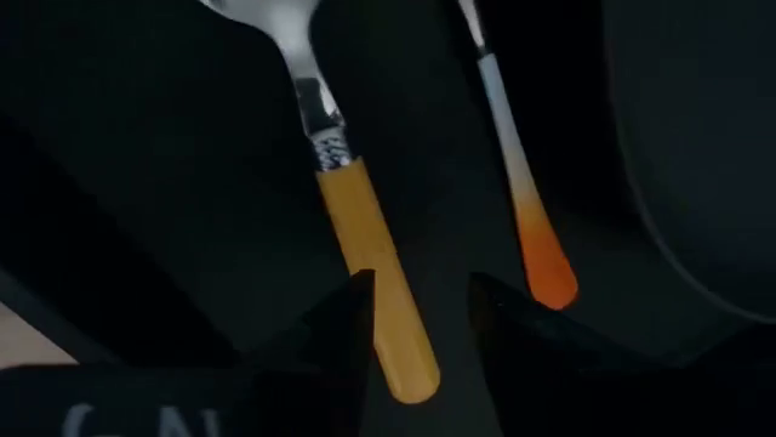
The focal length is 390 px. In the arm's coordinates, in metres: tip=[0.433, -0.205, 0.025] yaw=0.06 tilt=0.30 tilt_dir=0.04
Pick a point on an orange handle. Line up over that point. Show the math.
Orange handle: at (403, 345)
Spot straight below the gripper: (411, 270)
Error right in the picture ≈ -0.005 m
Error up in the picture ≈ -0.021 m
Picture right, in the arm's axes = (cos(yaw), sin(yaw)) = (cos(0.06), sin(0.06)) = (0.998, 0.060)
Picture up, in the arm's axes = (-sin(yaw), cos(yaw)) = (-0.060, 0.998)
Move = error right * picture right + error up * picture up = -0.005 * (0.998, 0.060) + (-0.021) * (-0.060, 0.998) = (-0.004, -0.021) m
New position = tip + move = (0.433, -0.205) + (-0.004, -0.021) = (0.429, -0.226) m
Distance to move = sqrt((-0.004)^2 + (-0.021)^2) = 0.021 m
Lined up before moving (within 0.02 m)? 0.021 >= 0.02, so no
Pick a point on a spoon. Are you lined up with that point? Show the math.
Spoon: at (341, 168)
Spot straight below the gripper: (411, 270)
Error right in the picture ≈ -0.019 m
Error up in the picture ≈ 0.031 m
Picture right, in the arm's axes = (cos(yaw), sin(yaw)) = (cos(0.06), sin(0.06)) = (0.998, 0.060)
Picture up, in the arm's axes = (-sin(yaw), cos(yaw)) = (-0.060, 0.998)
Move = error right * picture right + error up * picture up = -0.019 * (0.998, 0.060) + 0.031 * (-0.060, 0.998) = (-0.021, 0.030) m
New position = tip + move = (0.433, -0.205) + (-0.021, 0.030) = (0.412, -0.175) m
Distance to move = sqrt((-0.021)^2 + 0.030^2) = 0.037 m
Lined up (within 0.02 m)? 0.037 >= 0.02, so no
